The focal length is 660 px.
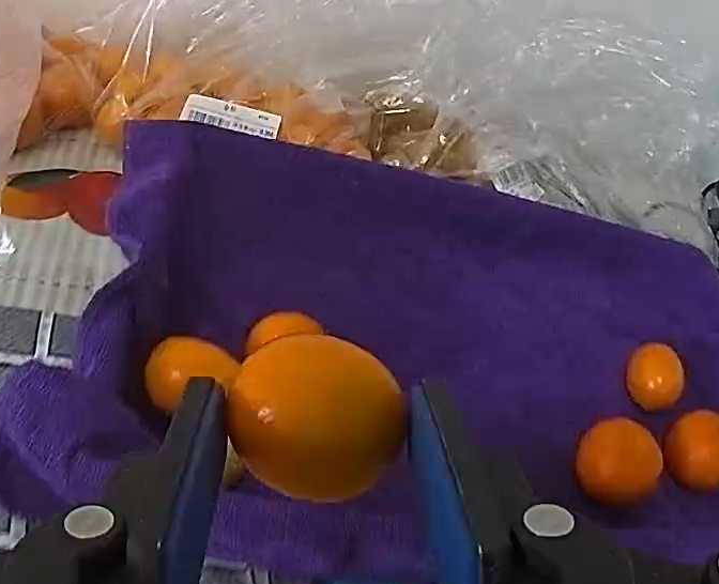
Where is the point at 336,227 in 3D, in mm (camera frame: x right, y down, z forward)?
(-12, -34, 343)

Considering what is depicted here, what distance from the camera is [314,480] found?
0.113m

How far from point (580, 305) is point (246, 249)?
192mm

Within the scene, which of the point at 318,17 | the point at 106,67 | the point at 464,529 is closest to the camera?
the point at 464,529

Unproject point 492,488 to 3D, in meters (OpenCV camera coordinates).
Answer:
(0.019, 0.028, 0.089)

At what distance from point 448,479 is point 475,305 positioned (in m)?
0.255

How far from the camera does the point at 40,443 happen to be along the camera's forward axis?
183 millimetres

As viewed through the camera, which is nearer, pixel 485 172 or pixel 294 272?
pixel 294 272

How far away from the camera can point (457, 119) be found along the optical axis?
396 mm

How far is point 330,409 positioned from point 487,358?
0.704 feet

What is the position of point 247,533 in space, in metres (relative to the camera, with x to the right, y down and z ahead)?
(-0.034, 0.077, 0.198)

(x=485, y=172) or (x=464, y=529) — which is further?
(x=485, y=172)

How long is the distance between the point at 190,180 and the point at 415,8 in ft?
0.637

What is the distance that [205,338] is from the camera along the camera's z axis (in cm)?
27.2

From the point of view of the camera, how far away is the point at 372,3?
1.255 ft

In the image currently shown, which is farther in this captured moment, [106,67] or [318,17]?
[318,17]

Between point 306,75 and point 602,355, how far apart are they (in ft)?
0.782

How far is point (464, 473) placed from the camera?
9.2cm

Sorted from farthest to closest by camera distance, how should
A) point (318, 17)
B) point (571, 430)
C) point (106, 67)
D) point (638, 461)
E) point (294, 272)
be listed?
point (318, 17)
point (106, 67)
point (294, 272)
point (571, 430)
point (638, 461)

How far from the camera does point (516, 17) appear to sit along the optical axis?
405 mm

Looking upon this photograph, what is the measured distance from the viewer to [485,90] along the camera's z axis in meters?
0.410

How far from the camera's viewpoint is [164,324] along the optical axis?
0.253m

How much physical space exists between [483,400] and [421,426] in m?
0.190
